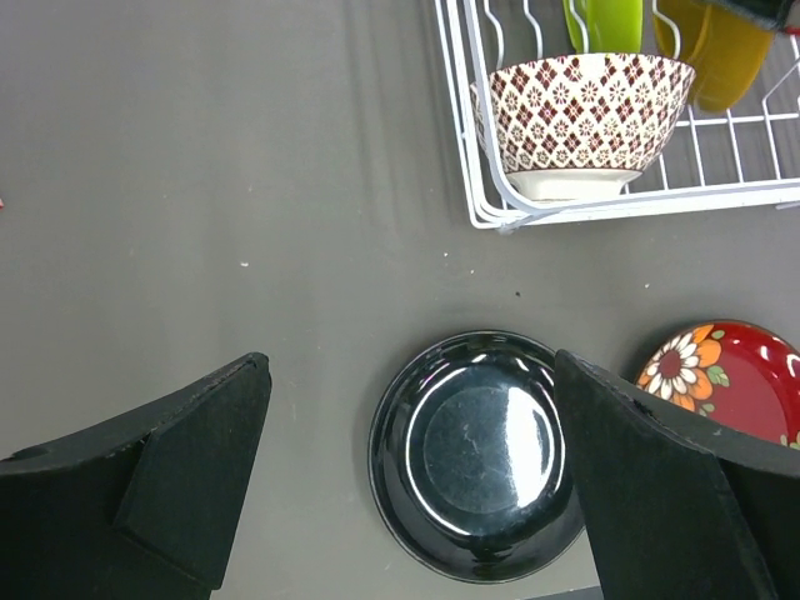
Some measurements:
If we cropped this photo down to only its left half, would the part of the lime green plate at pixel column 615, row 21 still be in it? No
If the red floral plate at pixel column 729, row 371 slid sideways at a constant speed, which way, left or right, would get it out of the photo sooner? Right
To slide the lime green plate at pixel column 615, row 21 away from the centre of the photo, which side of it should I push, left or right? Left
